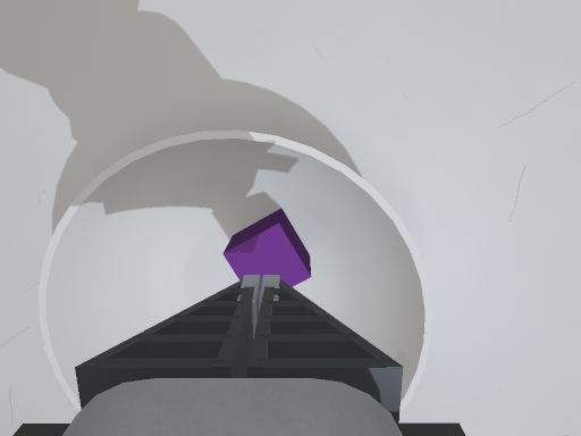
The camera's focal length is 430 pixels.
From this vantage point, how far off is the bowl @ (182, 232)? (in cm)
roughly 21.4 centimeters

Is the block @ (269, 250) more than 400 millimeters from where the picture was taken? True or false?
false

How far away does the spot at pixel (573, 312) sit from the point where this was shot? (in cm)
roughly 22.6 centimeters

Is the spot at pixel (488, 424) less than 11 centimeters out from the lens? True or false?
false

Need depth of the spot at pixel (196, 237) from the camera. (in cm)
roughly 21.6 centimeters

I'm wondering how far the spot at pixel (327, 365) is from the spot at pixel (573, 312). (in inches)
roughly 8.0 inches

